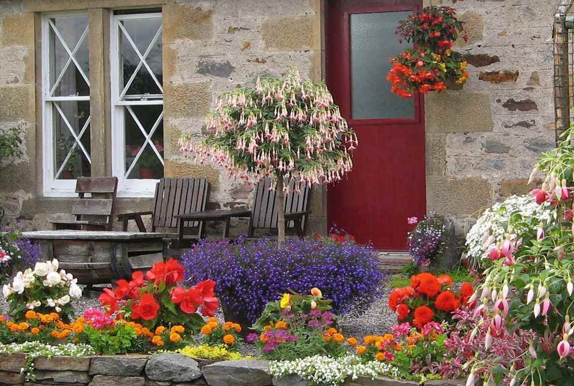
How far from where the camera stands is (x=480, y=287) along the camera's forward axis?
4.03 m

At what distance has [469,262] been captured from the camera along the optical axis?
9.19 meters

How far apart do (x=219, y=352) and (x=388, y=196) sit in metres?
4.88

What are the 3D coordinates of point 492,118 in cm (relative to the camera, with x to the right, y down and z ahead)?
(185, -67, 993)

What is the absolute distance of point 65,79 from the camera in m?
11.9

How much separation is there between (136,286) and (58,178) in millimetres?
5488

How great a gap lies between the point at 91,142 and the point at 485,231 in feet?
19.5

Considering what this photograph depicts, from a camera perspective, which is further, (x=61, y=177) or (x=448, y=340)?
(x=61, y=177)

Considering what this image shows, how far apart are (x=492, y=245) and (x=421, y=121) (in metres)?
6.33

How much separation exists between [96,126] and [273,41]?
216 centimetres

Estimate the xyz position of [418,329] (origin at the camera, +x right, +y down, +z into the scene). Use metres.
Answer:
(0.71, 0.75, 6.01)

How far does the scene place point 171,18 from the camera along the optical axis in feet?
36.3

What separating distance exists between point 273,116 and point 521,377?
410 centimetres

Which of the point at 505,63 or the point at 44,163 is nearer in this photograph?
the point at 505,63

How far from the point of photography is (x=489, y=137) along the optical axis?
9.95 m

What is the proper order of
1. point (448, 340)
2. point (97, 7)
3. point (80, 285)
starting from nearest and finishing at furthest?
1. point (448, 340)
2. point (80, 285)
3. point (97, 7)

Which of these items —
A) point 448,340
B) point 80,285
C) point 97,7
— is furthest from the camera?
point 97,7

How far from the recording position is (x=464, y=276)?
9.59 metres

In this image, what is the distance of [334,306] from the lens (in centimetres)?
743

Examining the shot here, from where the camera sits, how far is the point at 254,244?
789 cm

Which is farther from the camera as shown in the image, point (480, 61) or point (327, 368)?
point (480, 61)

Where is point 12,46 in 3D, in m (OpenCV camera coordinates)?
(-2.90, -1.55, 11.73)

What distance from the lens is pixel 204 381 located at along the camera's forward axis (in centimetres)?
583
